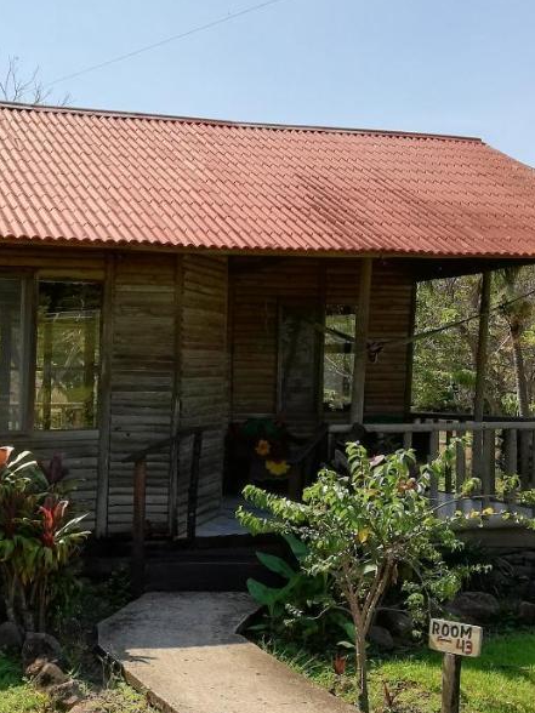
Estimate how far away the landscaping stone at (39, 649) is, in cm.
736.3
